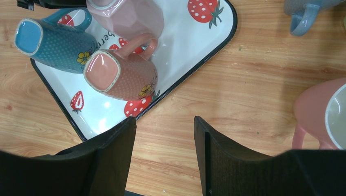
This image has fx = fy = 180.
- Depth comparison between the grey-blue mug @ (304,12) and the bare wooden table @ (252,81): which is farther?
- the bare wooden table
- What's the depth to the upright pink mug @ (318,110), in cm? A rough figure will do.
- 18 cm
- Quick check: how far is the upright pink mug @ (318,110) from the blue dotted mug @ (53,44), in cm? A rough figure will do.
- 35 cm
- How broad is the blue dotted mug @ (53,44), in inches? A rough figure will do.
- 5 in
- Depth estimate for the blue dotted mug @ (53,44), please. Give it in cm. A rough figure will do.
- 26 cm
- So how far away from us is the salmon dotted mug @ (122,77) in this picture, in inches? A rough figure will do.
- 9 in
